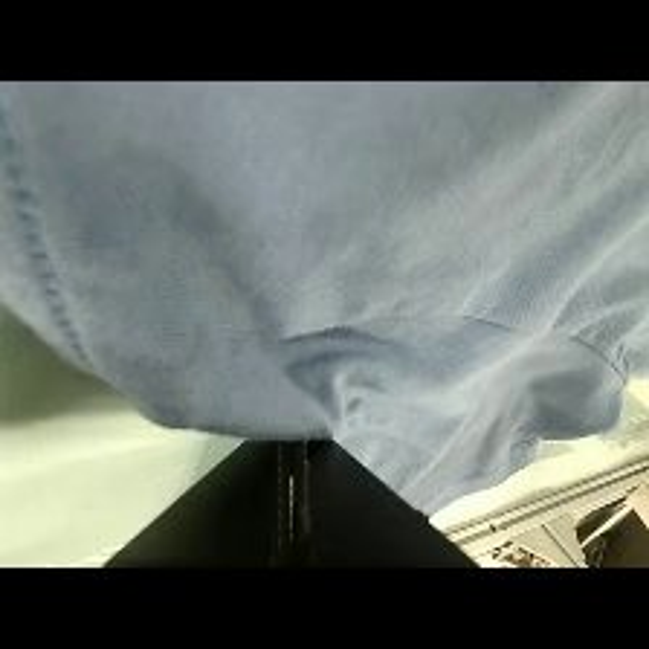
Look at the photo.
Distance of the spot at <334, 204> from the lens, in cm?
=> Approximately 12.3cm.
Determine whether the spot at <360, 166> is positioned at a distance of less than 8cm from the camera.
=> No.
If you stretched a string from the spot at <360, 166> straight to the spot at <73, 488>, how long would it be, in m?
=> Approximately 0.094m.
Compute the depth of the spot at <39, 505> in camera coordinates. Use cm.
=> Approximately 15.3cm.
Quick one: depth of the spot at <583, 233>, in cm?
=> Approximately 19.0cm.
